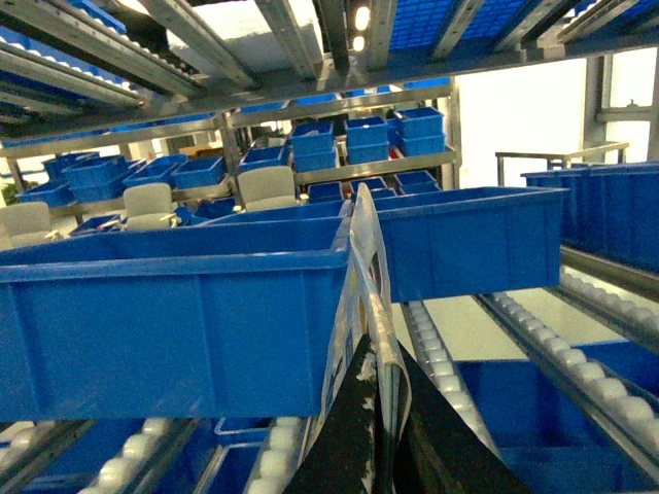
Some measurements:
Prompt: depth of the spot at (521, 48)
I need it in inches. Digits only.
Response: 38.1

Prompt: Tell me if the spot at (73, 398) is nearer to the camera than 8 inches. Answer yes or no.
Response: No.

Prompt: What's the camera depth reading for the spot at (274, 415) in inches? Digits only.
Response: 16.4

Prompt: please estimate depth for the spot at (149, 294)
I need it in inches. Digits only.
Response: 15.3

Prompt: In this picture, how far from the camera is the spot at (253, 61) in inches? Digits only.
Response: 35.4

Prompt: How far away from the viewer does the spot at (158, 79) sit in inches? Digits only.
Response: 35.9

